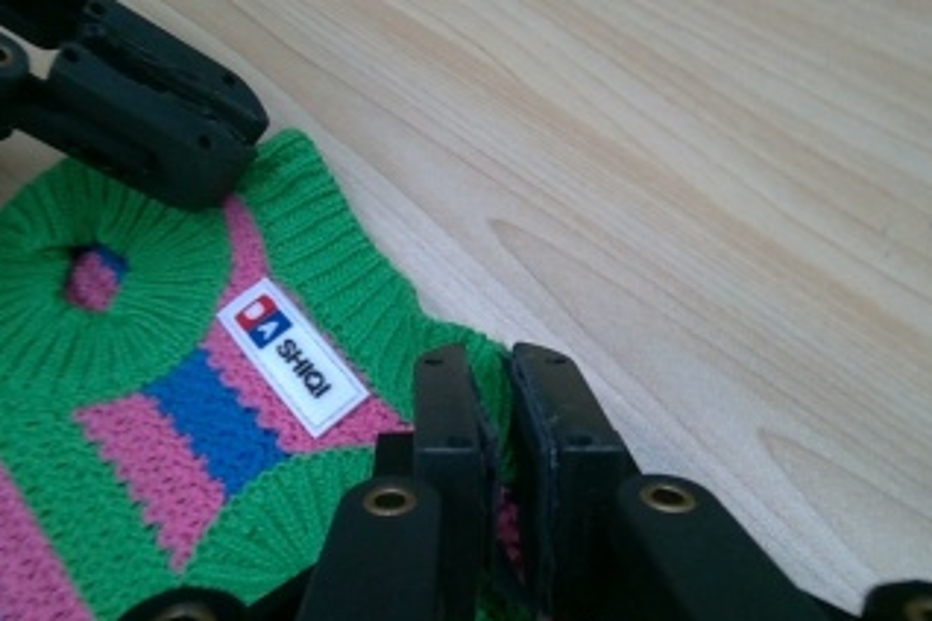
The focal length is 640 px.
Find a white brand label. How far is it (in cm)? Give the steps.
Position in the image: (309, 376)
Opposite edges: (266, 377), (317, 333)
Size in pixels = √((317 - 266)² + (377 - 333)²) = 67 px
Physical size ≈ 1.4 cm
Depth = focal length · physical size / size in pixels = 640 · 1.4 / 67 = 13.4 cm
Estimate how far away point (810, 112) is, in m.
0.167
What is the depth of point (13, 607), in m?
0.116
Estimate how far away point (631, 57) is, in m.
0.182
